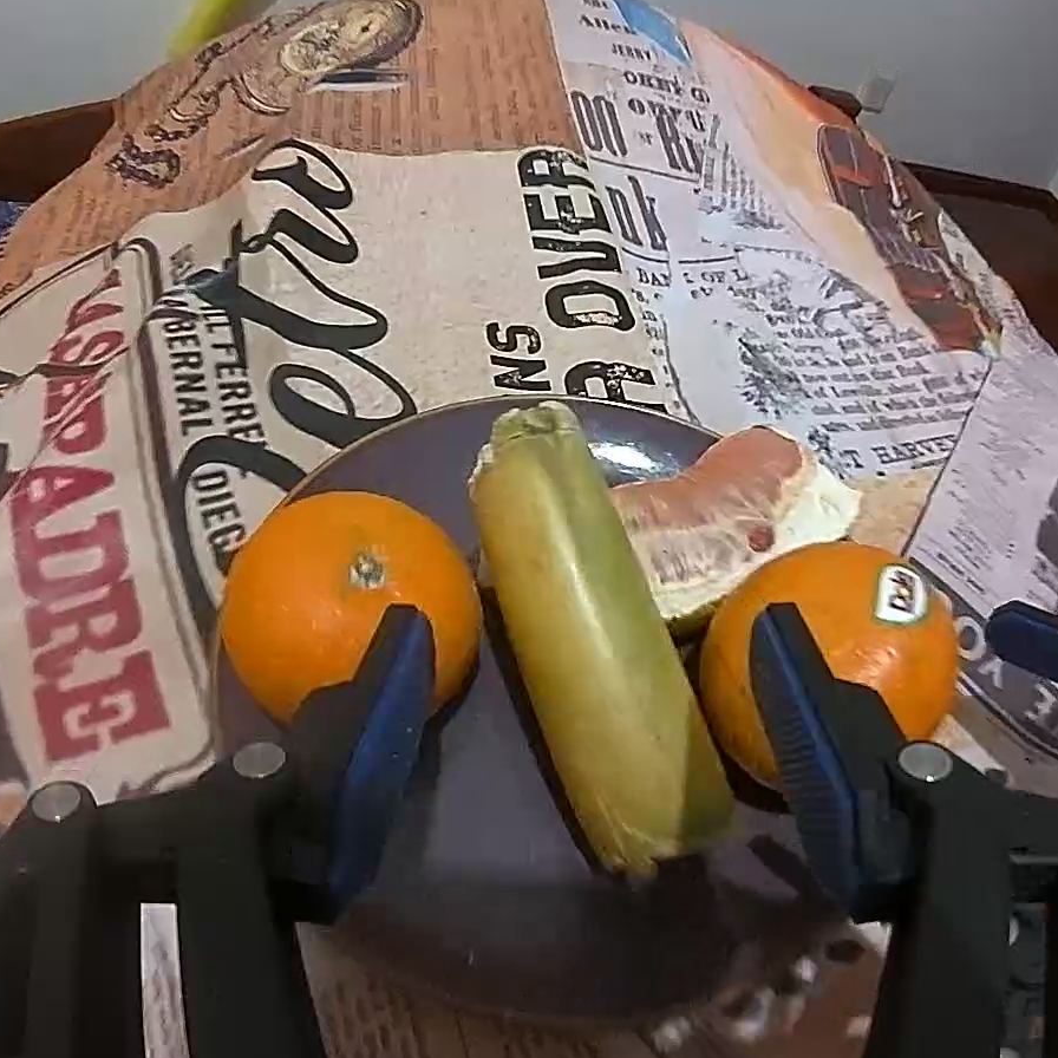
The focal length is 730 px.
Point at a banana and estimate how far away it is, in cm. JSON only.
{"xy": [595, 621], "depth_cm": 15.4}
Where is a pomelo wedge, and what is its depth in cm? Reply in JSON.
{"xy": [725, 503], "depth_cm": 21.5}
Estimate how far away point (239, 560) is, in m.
0.154
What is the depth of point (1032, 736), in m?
0.199
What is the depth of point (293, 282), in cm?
27.9
